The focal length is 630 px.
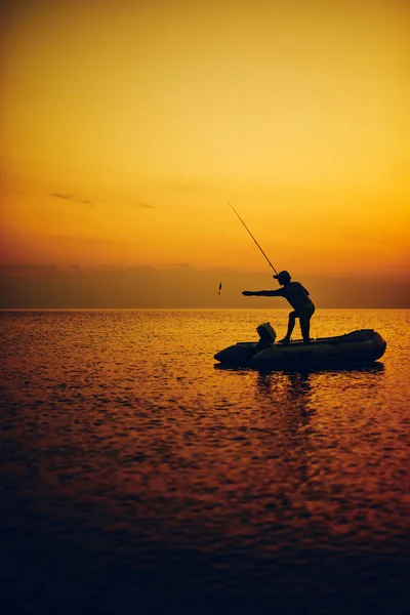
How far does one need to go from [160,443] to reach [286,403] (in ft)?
25.8

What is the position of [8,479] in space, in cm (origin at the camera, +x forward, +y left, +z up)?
(1200, 375, -328)

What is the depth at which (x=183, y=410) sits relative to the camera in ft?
68.4

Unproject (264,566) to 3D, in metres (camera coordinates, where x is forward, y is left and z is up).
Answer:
(7.70, -0.73, -3.17)

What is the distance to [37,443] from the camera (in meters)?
15.5

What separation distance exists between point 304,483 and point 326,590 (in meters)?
4.58

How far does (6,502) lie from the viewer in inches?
413

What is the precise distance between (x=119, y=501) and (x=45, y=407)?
1198 cm

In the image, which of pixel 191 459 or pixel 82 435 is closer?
pixel 191 459

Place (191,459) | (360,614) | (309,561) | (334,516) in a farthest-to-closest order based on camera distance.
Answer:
(191,459) > (334,516) > (309,561) > (360,614)

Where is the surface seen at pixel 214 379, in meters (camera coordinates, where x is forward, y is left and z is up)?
(29.98, -0.46, -3.45)

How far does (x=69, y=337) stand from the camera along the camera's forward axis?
7444 cm

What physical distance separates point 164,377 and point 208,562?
23792 mm

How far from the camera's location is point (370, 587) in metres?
7.18

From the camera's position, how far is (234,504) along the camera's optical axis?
402 inches

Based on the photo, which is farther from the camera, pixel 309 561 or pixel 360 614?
pixel 309 561

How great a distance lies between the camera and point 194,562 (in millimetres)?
7840

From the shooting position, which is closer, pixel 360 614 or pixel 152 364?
pixel 360 614

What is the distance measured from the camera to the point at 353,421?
18.7 meters

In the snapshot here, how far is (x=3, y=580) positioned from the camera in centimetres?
738

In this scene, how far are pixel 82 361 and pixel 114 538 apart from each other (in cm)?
3346

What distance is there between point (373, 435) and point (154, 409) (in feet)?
25.1

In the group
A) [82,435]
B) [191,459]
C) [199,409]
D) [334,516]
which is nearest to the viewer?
[334,516]
